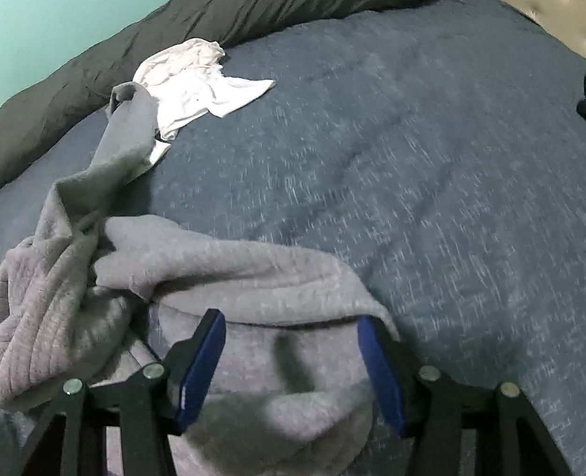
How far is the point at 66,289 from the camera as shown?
172mm

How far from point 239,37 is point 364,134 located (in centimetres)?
53.3

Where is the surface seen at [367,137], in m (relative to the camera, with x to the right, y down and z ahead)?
(0.080, -0.109, 0.293)

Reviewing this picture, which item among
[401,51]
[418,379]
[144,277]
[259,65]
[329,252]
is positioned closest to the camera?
[418,379]

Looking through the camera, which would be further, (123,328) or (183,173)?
(183,173)

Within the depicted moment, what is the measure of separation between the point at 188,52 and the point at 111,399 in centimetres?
73.5

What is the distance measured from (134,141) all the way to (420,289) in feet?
1.539

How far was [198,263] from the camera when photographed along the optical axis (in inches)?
6.86

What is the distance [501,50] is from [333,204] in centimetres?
48.7

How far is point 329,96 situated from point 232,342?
0.333 metres

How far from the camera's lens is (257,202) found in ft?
0.918

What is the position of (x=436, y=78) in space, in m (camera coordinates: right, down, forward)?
(0.207, -0.232, 0.335)

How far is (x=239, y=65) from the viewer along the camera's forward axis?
533 millimetres

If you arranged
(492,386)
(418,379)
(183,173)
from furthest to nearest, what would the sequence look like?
(183,173) > (492,386) > (418,379)

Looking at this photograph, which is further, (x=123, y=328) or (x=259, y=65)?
(x=259, y=65)

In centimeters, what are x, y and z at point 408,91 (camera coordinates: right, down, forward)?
(15.4, -19.6, 32.9)

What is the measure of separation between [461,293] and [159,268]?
0.703 feet

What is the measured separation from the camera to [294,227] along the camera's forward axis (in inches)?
9.88

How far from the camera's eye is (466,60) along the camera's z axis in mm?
348

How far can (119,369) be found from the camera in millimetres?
197

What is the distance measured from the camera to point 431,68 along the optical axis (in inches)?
13.88

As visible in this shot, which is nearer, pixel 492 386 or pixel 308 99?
pixel 492 386

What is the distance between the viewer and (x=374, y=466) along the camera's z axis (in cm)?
13.6
